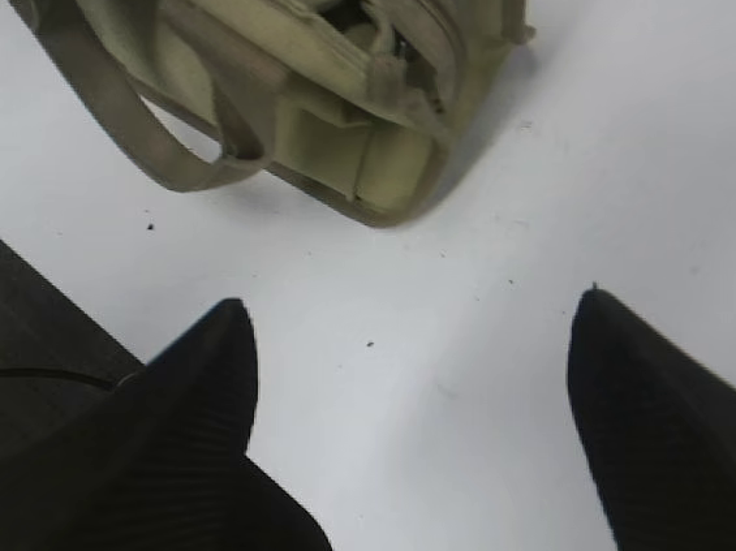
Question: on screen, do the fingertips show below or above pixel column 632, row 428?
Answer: above

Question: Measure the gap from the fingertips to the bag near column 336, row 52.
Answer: about 11.4 centimetres

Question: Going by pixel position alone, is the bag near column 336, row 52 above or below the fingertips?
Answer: above

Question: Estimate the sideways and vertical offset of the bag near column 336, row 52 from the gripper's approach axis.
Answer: left 2.2 centimetres, up 3.6 centimetres

